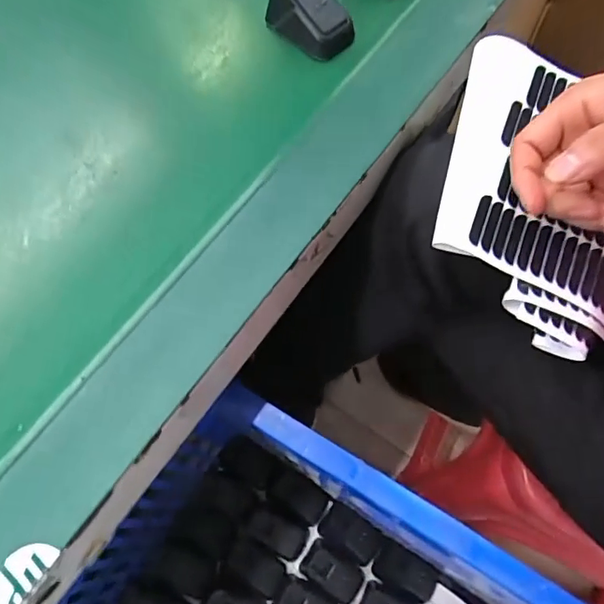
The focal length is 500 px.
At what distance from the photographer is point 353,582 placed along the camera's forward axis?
55.4 centimetres

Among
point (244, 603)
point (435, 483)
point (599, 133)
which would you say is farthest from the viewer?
point (435, 483)

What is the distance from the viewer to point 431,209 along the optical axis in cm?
36.0

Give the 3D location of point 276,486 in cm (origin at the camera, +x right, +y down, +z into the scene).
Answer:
(-3.0, 21.9, 59.6)

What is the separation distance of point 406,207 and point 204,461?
1.214 ft

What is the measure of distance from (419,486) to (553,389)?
48.8cm

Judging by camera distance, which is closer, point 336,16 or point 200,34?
point 336,16

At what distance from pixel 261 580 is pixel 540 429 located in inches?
13.63

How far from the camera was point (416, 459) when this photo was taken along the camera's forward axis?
871 millimetres

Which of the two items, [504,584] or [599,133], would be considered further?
[504,584]

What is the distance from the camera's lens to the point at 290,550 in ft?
1.865

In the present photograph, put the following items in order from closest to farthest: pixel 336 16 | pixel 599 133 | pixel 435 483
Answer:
pixel 599 133 → pixel 336 16 → pixel 435 483

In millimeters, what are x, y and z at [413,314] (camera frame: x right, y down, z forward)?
(93, 11, 414)

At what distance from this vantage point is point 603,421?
38.5 cm

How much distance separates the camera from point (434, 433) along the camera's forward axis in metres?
0.851

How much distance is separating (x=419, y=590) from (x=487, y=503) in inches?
5.06

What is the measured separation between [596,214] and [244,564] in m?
0.497

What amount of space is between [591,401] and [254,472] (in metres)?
0.379

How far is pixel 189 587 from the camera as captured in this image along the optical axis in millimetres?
561

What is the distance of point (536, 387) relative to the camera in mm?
402

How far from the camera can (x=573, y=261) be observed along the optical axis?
0.322 m

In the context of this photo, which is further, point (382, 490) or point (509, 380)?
point (509, 380)

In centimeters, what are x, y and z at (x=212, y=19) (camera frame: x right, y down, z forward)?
(-17.4, -55.3, 97.5)
